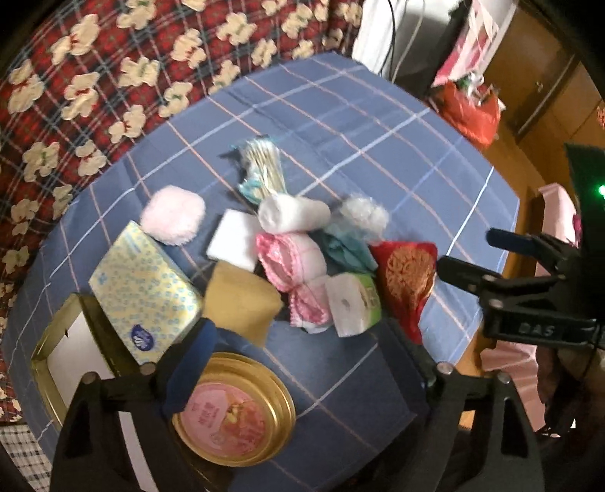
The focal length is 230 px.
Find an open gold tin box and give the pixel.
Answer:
(56,363)

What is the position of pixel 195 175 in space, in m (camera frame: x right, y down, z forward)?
(-0.138, -0.113, 0.281)

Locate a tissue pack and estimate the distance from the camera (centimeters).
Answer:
(145,291), 17.7 centimeters

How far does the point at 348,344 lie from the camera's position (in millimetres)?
224

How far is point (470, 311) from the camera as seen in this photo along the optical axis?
23.7 cm

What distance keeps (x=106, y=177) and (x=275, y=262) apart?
351 mm

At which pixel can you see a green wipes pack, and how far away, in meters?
(354, 303), 0.174 meters

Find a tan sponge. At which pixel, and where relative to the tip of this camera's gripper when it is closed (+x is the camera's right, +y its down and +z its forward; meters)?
(241, 299), offset (-0.039, -0.005, 0.032)

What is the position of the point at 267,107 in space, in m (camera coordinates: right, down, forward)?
(-0.047, -0.256, 0.328)

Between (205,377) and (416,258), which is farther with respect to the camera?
(416,258)

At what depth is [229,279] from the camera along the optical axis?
17.0 cm

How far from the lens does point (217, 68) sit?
0.997ft

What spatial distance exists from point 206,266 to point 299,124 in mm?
252

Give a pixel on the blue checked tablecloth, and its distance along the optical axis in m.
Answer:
(359, 125), 0.322 m

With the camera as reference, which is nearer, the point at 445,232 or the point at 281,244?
the point at 281,244

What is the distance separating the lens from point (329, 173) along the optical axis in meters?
0.29

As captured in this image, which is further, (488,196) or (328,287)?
(488,196)

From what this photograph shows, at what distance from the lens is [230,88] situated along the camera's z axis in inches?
13.66

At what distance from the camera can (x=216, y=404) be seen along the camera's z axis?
0.510 feet

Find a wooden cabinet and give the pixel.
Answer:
(548, 76)

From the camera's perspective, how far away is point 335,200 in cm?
27.5

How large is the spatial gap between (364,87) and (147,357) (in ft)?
1.81

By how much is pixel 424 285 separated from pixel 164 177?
14.14 inches
